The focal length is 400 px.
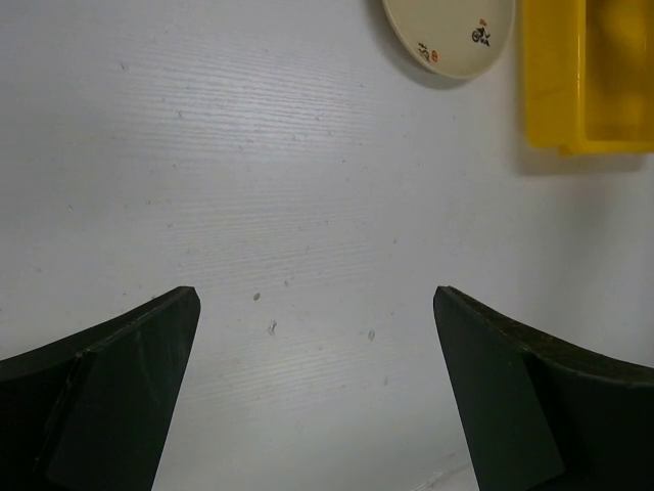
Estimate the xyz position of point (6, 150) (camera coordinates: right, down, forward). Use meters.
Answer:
(-0.183, -0.057, 0.224)

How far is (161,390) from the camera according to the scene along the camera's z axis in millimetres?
118

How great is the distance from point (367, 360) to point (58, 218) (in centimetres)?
24.8

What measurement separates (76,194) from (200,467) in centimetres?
20.4

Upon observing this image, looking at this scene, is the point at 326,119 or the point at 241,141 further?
the point at 326,119

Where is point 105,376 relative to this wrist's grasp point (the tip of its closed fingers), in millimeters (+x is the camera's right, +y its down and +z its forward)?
(-45, 12, -60)

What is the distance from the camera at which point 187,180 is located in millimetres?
268

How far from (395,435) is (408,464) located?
0.036 m

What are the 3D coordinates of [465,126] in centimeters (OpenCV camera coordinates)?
(12.7, -11.7, 37.4)

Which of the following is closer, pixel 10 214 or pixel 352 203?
pixel 10 214

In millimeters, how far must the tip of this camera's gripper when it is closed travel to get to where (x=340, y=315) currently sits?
182

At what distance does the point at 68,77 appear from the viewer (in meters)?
0.235

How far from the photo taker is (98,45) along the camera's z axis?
0.787ft

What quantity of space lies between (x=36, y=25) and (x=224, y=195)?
14.1cm

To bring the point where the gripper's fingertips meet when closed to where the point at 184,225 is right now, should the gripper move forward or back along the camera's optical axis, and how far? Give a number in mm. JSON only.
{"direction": "forward", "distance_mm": 120}

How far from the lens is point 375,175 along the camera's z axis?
33.3cm

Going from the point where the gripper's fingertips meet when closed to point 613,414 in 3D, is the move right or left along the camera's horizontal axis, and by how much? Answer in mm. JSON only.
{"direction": "right", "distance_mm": 46}

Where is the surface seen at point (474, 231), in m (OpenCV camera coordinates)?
(0.140, -0.019, 0.387)

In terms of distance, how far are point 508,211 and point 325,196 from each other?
20.8 cm

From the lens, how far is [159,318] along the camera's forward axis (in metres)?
0.117

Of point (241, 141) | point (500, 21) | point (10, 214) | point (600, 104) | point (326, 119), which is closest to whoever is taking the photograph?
point (10, 214)

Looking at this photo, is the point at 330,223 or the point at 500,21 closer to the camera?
the point at 330,223

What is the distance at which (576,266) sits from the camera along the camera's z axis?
0.465m

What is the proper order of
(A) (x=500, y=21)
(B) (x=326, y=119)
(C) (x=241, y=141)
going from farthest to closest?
(A) (x=500, y=21) > (B) (x=326, y=119) > (C) (x=241, y=141)

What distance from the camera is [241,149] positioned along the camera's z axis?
282 mm

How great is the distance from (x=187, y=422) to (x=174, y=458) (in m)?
0.026

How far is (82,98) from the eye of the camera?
0.238 meters
